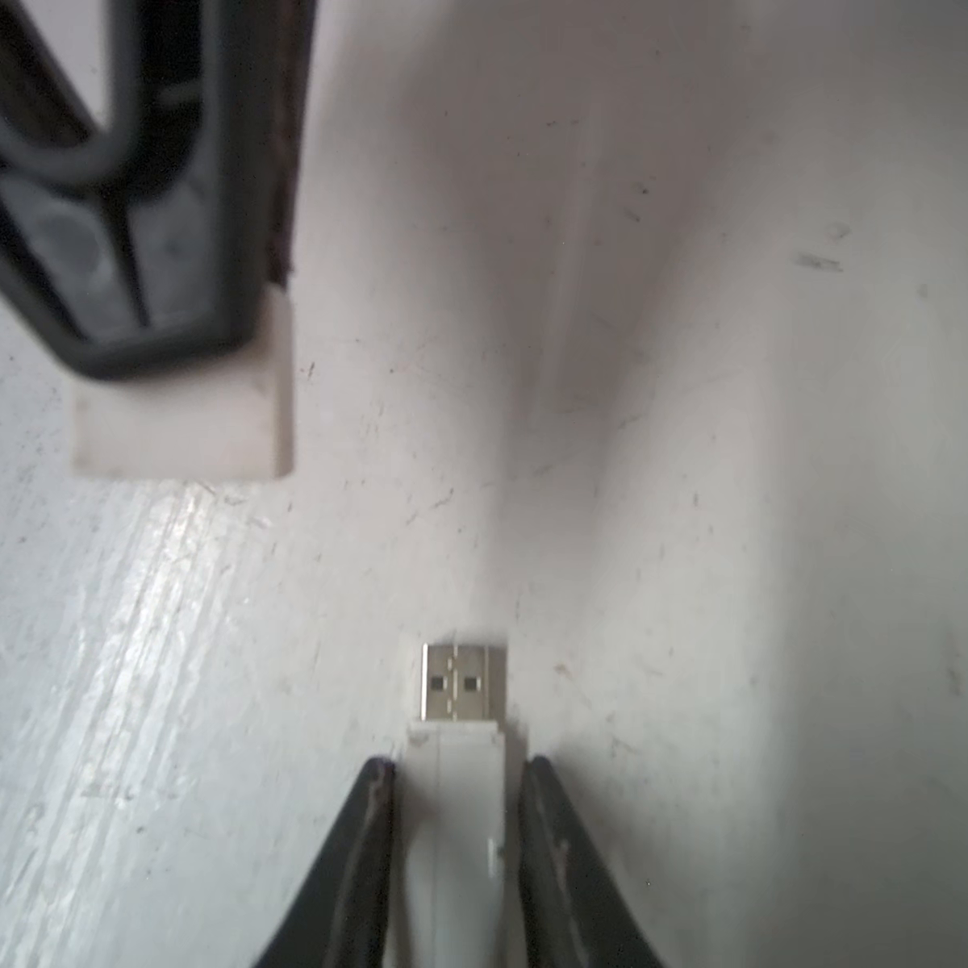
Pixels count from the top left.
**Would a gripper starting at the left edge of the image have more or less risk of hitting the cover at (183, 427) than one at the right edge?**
more

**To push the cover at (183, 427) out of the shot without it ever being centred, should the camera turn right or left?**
right

